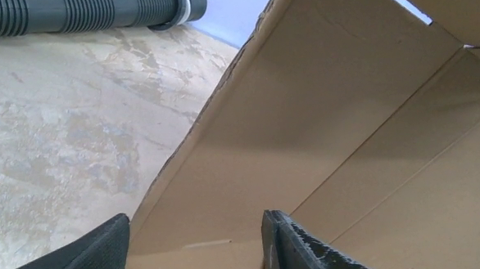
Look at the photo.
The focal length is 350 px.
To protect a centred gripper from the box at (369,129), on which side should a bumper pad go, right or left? right
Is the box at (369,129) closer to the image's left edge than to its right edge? no
